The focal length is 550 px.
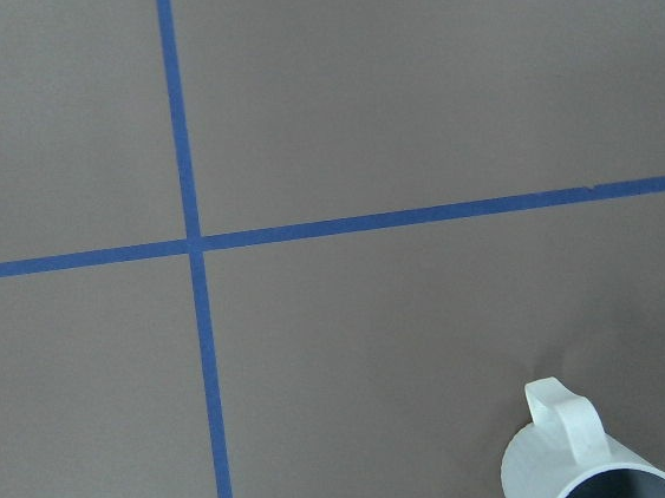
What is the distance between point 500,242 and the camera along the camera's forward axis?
367 mm

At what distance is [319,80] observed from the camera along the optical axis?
37.8 cm

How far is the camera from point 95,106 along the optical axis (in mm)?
388

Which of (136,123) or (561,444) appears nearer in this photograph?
(561,444)

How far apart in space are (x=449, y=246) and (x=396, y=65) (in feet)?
0.42

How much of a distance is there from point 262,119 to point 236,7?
3.19 inches

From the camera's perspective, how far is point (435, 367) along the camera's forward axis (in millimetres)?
369

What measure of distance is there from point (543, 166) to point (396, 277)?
12.4 centimetres

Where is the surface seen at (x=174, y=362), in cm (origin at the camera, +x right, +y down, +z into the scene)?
(-11.0, 7.9, 38.1)

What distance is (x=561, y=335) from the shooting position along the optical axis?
0.36 metres

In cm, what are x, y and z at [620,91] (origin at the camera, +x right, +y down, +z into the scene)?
(19.2, -10.5, 36.3)

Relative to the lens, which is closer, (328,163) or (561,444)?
(561,444)

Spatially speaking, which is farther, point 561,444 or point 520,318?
point 520,318

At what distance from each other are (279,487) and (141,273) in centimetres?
17.6

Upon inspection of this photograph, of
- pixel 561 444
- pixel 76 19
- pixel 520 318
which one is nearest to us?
pixel 561 444

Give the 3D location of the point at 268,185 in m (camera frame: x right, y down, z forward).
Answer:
(-0.044, -0.044, 0.379)

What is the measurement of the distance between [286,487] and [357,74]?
0.941 ft

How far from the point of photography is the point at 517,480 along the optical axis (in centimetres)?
32.8

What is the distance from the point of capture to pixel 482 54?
0.37 m

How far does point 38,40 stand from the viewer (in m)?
0.39

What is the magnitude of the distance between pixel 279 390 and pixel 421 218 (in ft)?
0.50

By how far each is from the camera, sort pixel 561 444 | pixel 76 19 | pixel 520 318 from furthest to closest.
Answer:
pixel 76 19 → pixel 520 318 → pixel 561 444

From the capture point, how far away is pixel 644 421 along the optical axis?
358 mm
